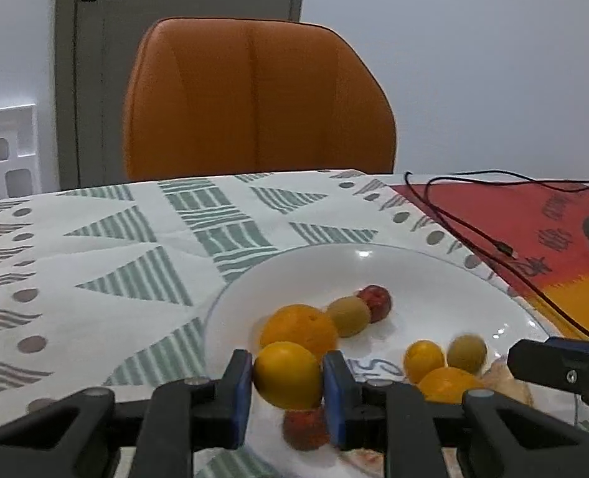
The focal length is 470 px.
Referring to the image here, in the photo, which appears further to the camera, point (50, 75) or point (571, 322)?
point (50, 75)

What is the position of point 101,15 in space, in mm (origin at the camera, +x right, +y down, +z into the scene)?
(-645, -756, 1336)

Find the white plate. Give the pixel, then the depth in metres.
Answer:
(441, 298), 0.308 metres

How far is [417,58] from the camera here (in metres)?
1.145

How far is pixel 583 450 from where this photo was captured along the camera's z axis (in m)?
0.062

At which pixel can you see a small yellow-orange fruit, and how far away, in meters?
[287, 375], 0.133 meters

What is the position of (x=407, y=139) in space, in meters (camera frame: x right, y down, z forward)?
(0.313, -0.278, 1.243)

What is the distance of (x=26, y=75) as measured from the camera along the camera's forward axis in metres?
1.310

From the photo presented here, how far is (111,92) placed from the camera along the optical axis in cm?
148.1

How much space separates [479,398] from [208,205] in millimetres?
366

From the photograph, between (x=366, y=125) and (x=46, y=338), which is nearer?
(x=46, y=338)

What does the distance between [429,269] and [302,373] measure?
0.208 meters

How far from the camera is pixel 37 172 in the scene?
1.453 m

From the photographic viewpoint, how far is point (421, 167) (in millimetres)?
1211

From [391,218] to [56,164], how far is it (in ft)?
4.732

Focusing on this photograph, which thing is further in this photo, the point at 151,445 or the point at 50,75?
the point at 50,75

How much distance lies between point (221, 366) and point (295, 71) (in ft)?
2.124

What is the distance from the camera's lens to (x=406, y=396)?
9.6 cm

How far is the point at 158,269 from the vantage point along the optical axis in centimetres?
32.7
